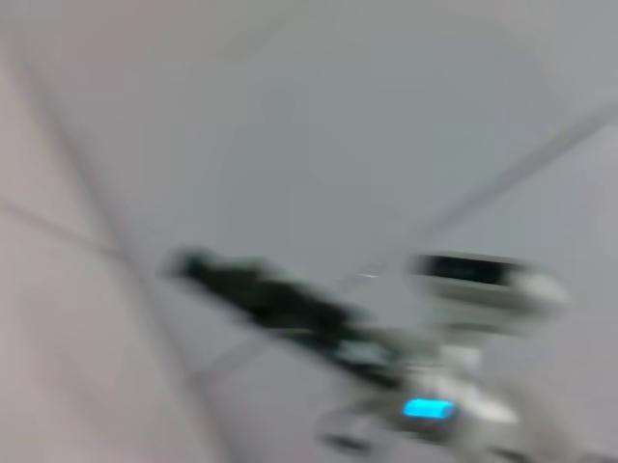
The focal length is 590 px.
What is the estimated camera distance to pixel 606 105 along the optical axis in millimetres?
716

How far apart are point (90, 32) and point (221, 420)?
54.4cm

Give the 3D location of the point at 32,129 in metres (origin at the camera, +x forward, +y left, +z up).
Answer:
(0.771, 0.351, 0.136)

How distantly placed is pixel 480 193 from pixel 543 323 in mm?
166

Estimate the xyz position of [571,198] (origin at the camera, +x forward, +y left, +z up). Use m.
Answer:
(0.699, -0.316, 0.043)

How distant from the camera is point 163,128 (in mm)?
770

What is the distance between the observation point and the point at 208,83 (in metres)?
0.777

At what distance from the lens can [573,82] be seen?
724 millimetres

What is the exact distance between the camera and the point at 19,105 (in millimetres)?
781

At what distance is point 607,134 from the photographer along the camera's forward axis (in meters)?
0.710

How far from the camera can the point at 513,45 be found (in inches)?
29.18

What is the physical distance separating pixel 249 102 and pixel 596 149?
42.8 centimetres

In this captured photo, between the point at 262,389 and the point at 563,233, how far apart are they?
396 millimetres

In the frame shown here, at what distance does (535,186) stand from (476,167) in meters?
0.071

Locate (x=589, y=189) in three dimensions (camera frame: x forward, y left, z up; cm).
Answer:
(69.9, -33.7, 5.3)

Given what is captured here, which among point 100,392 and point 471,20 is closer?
point 100,392

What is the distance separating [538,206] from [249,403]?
41.1 centimetres

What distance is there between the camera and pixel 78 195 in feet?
2.495

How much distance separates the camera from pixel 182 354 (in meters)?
0.706

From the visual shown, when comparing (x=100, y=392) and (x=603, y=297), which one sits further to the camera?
(x=603, y=297)
